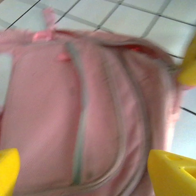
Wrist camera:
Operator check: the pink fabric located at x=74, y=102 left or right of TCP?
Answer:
left
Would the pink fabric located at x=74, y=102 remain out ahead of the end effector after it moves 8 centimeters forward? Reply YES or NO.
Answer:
YES
